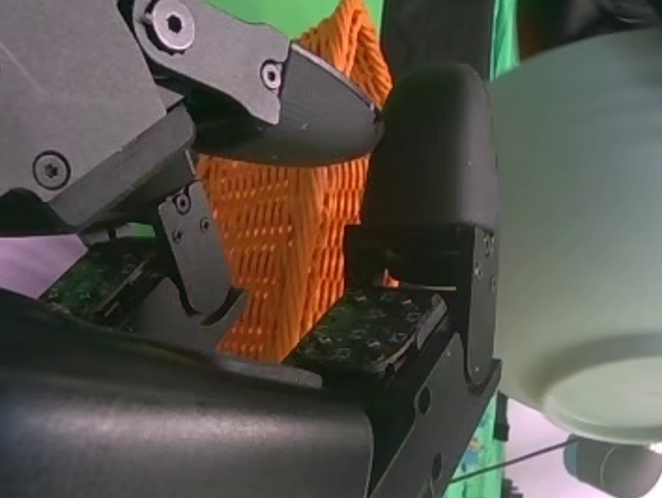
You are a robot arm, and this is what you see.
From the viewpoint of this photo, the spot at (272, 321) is 314 mm away.
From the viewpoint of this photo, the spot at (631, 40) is 234 mm away.
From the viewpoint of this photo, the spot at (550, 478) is 1934 mm away.
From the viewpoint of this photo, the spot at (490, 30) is 1006 mm away.
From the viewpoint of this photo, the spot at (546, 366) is 258 mm away.
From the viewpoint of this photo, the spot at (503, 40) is 1064 mm away.
